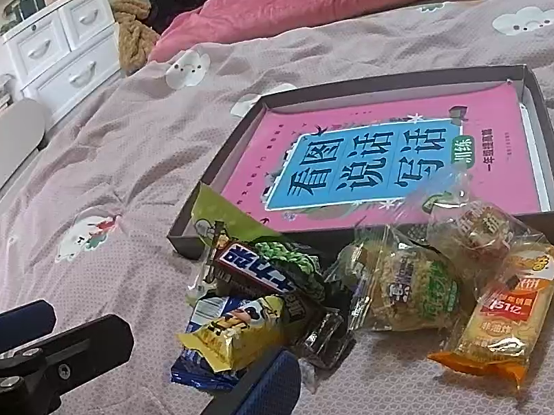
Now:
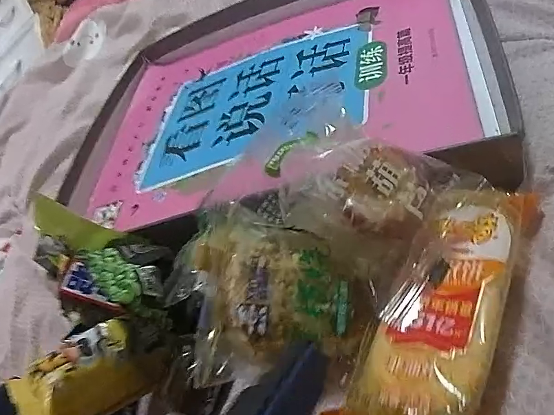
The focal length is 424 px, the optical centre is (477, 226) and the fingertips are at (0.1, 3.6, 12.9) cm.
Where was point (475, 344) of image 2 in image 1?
[532, 322]
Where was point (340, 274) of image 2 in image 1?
[453, 277]
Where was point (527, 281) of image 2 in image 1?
out of view
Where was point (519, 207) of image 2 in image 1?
out of view
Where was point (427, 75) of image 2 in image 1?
[503, 166]
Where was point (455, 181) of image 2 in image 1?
[528, 233]
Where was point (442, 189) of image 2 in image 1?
[520, 236]
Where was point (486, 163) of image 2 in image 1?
[543, 226]
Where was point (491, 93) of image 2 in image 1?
[546, 183]
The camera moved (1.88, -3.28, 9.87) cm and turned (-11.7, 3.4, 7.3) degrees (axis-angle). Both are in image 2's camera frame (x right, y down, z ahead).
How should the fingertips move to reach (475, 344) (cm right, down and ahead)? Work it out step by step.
In image 1: (532, 322)
Lens distortion: small
With the camera's turn undone = (532, 322) rotated by (11.7, -3.4, -7.3) degrees = (512, 228)
Disparity in y = 228 − 344 = -116 px
Pixels from centre = 228 − 226 = 2 px
Depth = (focal length × move down − pixels from centre × move ahead) / disparity = (424 × (-3.28) − 2 × 9.87) / (-116) = (-1390.72 − 19.74) / (-116) = -1410.46 / (-116) = 12.2 cm
Right of the camera = (x − centre x) × depth / focal length = (475 − 477) × 12.2 / 424 = -0.1 cm
Down from the camera = (y − centre y) × depth / focal length = (344 − 226) × 12.2 / 424 = 3.4 cm
Offset = (right, down, depth) − fingertips = (-0.1, 3.4, 12.2) − (0.1, 3.6, 12.9) = (-0.2, -0.2, -0.7) cm
If I closed now, would that point be between the fingertips? yes
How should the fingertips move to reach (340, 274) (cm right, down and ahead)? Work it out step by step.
In image 1: (453, 277)
Lens distortion: small
With the camera's turn undone = (453, 277) rotated by (11.7, -3.4, -7.3) degrees = (429, 195)
Disparity in x = 429 − 340 = 89 px
Pixels from centre = 429 − 477 = -48 px
Depth = (focal length × move right − pixels from centre × move ahead) / disparity = (424 × 1.88 − (-48) × 9.87) / 89 = (797.12 − (-473.76)) / 89 = 1270.88 / 89 = 14.3 cm
Right of the camera ≈ -4.8 cm
Down from the camera ≈ 1.7 cm
Offset = (right, down, depth) − fingertips = (-4.8, 1.7, 14.3) − (0.1, 3.6, 12.9) = (-4.9, -1.9, 1.4) cm
If I closed now, would that point be between the fingertips? no
